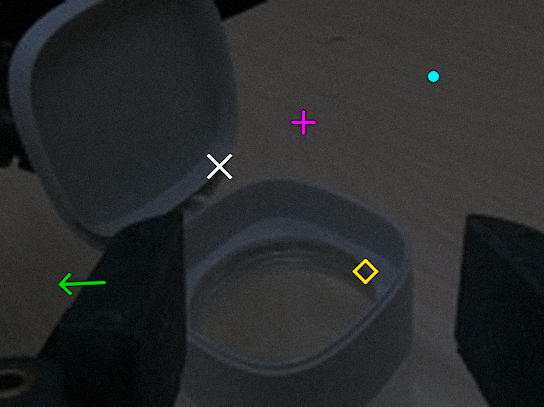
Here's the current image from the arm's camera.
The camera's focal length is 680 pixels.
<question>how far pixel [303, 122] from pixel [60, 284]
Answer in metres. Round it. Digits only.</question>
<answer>0.19</answer>
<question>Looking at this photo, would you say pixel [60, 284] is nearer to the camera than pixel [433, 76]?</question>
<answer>Yes</answer>
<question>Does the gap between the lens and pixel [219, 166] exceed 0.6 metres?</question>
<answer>No</answer>
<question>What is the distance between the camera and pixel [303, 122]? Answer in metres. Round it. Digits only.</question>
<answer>0.46</answer>
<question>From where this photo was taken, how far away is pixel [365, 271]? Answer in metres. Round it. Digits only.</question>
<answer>0.23</answer>
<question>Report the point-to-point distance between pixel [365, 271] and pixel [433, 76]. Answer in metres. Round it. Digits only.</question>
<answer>0.30</answer>
